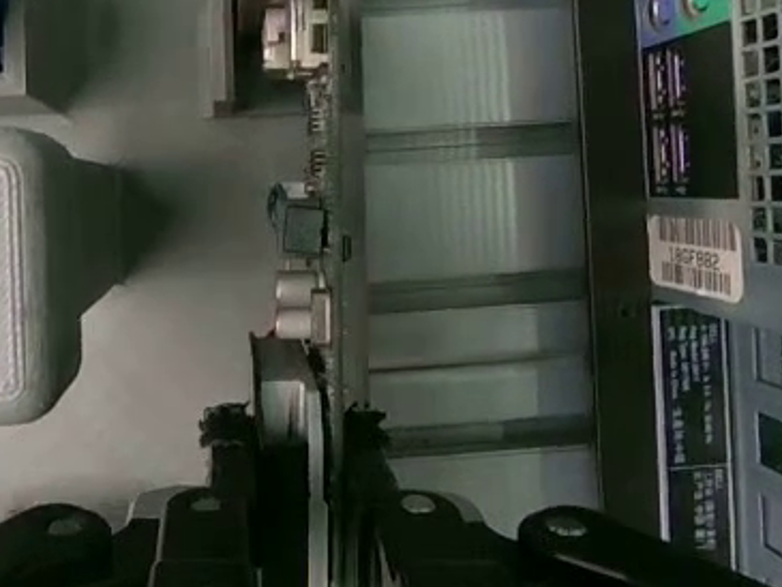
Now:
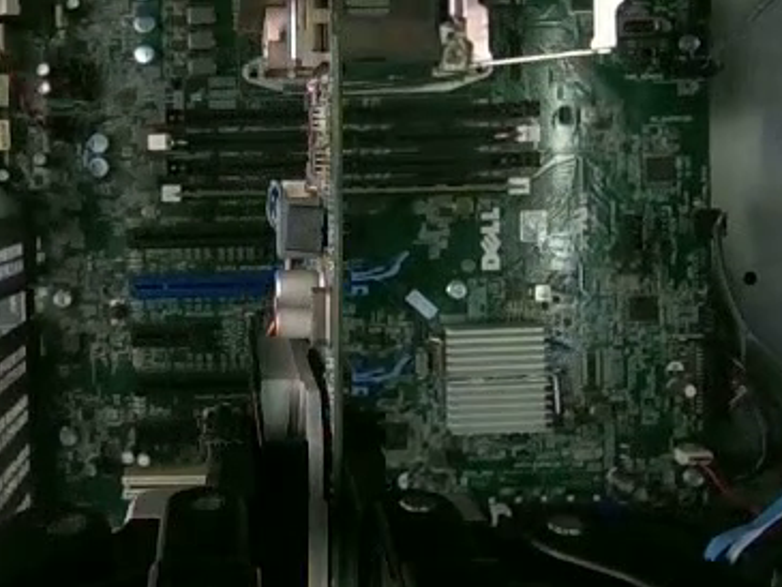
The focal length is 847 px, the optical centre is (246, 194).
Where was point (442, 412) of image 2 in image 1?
out of view
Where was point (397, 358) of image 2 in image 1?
out of view
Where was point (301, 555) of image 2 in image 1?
moved
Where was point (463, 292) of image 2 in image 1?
out of view
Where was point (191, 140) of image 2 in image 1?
out of view
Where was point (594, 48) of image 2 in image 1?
out of view
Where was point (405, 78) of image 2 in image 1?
out of view
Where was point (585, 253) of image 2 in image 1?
out of view
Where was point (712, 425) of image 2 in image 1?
out of view
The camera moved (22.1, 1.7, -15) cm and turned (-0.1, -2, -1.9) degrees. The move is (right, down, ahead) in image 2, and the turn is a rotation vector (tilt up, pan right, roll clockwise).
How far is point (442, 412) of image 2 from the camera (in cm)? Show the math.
Match in image 1: out of view, so can't triangulate
Depth by eye ≈ 35.4 cm
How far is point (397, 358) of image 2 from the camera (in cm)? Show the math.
Match in image 1: out of view, so can't triangulate
Depth by eye ≈ 35.3 cm
